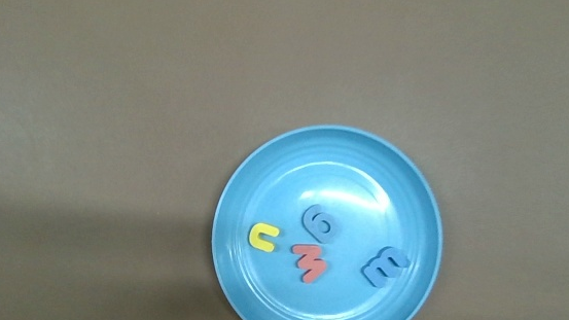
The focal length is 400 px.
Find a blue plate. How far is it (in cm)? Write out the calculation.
Position in the image: (404, 197)
Endpoints: (211, 240), (441, 240)
Apparent size = 441 − 211 = 230 px
Physical size ≈ 19.8 cm
Distance = focal length × physical size ÷ apparent size = 400 × 19.8 ÷ 230 = 34.4 cm
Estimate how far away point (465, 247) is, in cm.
37.1
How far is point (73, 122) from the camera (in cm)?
35.0
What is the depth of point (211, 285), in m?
0.358
